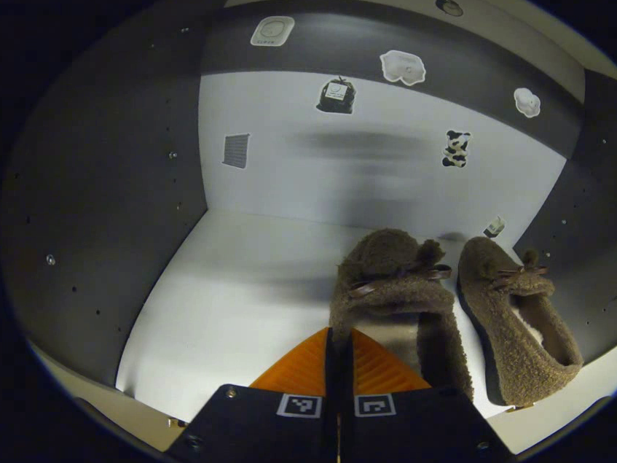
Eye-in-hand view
### Of the two, the spot at pixel (x=361, y=62) and the spot at pixel (x=277, y=371), which is closest to the camera?
From the camera's viewpoint, the closer of the spot at pixel (x=361, y=62) and the spot at pixel (x=277, y=371) is the spot at pixel (x=277, y=371).

### For the spot at pixel (x=512, y=246) and the spot at pixel (x=282, y=366), which is farther from the camera?
From the camera's viewpoint, the farther of the spot at pixel (x=512, y=246) and the spot at pixel (x=282, y=366) is the spot at pixel (x=512, y=246).

### Report the depth value at the spot at pixel (x=315, y=372).
The picture puts the spot at pixel (x=315, y=372) at a depth of 3.3 inches.

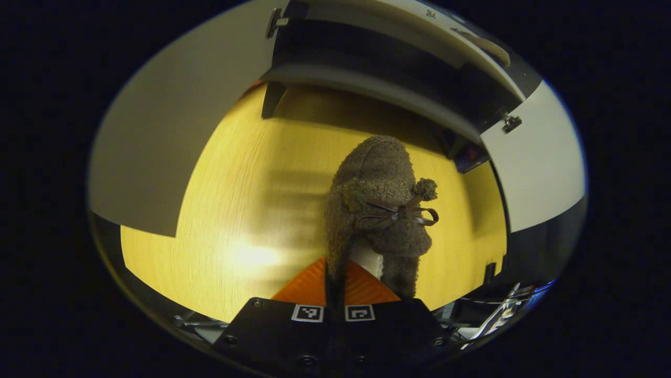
### Of the two, the spot at pixel (x=276, y=277) and the spot at pixel (x=263, y=210), which is closest to the camera?
From the camera's viewpoint, the closer of the spot at pixel (x=276, y=277) and the spot at pixel (x=263, y=210) is the spot at pixel (x=276, y=277).

### For the spot at pixel (x=258, y=161) and the spot at pixel (x=224, y=283), which is farther from the camera?
From the camera's viewpoint, the farther of the spot at pixel (x=258, y=161) and the spot at pixel (x=224, y=283) is the spot at pixel (x=258, y=161).

### Report the depth value at the yellow wood-grain floor located at (x=252, y=210).
The picture puts the yellow wood-grain floor located at (x=252, y=210) at a depth of 6.8 inches.

